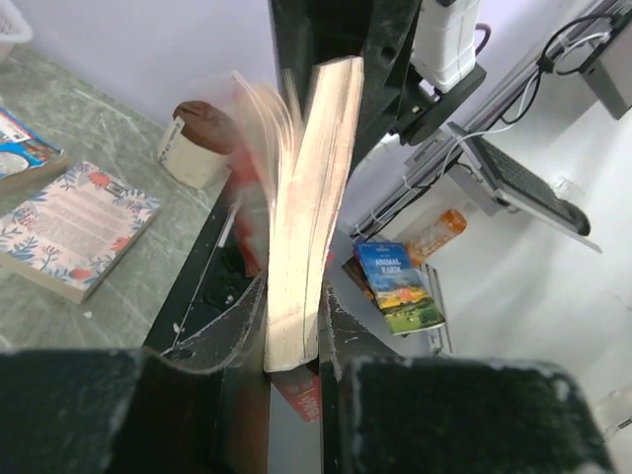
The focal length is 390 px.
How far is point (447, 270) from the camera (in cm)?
107.1
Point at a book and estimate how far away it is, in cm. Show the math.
Location: (64, 237)
Edges: (34, 194), (116, 263)
Size in the image = sqrt((116 - 34)^2 + (263 - 194)^2) = 107 px
Actual size: about 13.6 cm
Distance from the camera = focal length * actual size / size in the image = 390 * 13.6 / 107 = 49.6 cm
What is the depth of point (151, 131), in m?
0.736
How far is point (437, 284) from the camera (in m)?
1.051
